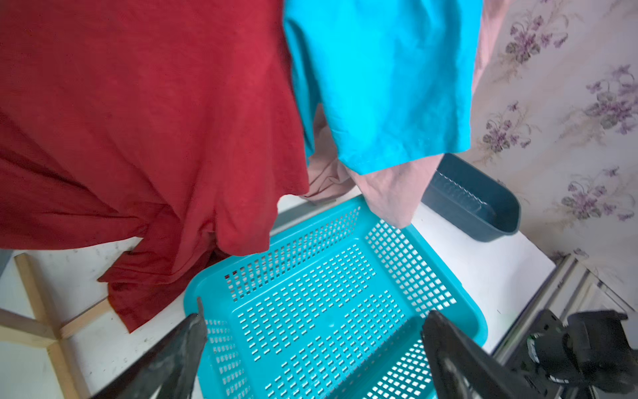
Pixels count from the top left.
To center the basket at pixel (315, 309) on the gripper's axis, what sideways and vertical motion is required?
Right: 1 mm, down: 247 mm.
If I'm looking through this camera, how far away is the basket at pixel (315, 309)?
383 mm.
